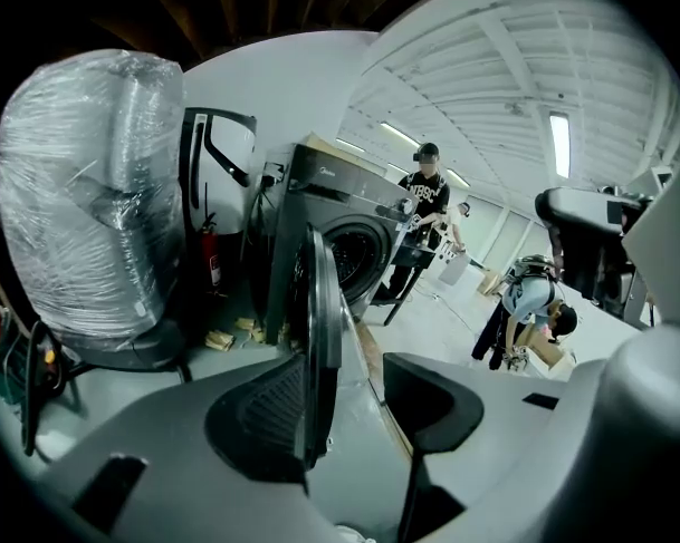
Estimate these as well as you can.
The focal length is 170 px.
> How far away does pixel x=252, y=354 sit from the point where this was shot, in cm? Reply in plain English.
Pixel x=252, y=354 has a depth from the camera of 69.2 cm.
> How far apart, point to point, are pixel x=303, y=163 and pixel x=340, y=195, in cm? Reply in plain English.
The actual distance between pixel x=303, y=163 and pixel x=340, y=195 is close to 14.3 cm.
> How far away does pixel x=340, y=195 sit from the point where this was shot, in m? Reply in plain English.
The camera sees pixel x=340, y=195 at a depth of 0.483 m.
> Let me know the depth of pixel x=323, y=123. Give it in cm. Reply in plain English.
Pixel x=323, y=123 sits 126.6 cm from the camera.
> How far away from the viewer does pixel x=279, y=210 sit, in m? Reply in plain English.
The camera is separated from pixel x=279, y=210 by 0.435 m.
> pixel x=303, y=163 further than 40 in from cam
no
